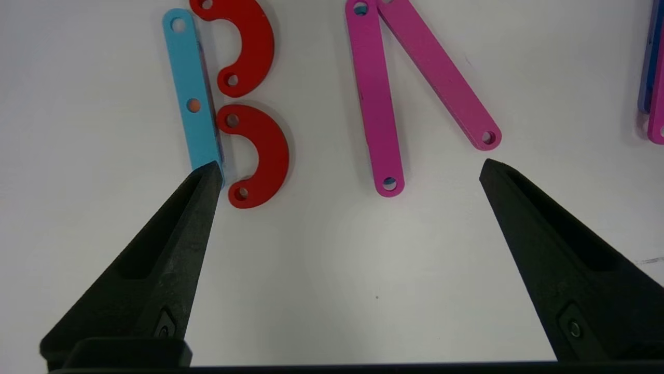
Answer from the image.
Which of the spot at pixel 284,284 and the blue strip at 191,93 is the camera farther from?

The spot at pixel 284,284

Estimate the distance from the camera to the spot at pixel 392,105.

Approx. 226 mm

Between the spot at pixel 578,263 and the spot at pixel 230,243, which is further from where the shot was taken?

The spot at pixel 230,243

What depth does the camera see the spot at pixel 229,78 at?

Approx. 227 mm

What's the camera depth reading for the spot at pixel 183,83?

Approx. 216 mm

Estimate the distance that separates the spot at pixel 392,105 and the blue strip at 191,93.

Approx. 133 mm

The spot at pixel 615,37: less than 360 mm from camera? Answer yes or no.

Yes

